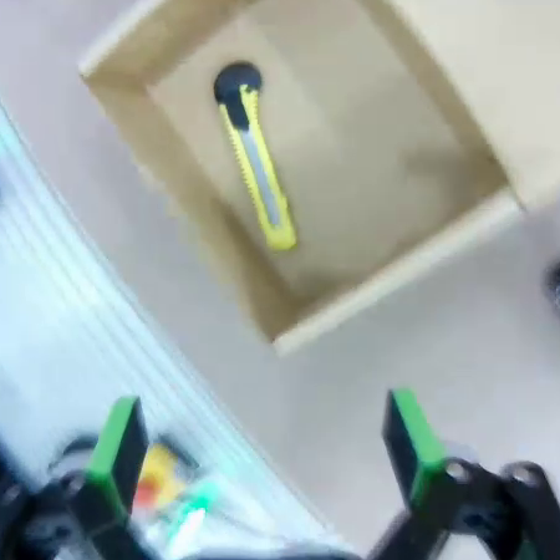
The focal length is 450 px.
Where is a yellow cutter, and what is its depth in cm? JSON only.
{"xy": [258, 174], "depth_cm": 34.4}
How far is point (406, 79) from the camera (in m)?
0.294
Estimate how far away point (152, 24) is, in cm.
26.0
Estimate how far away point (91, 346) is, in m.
0.613
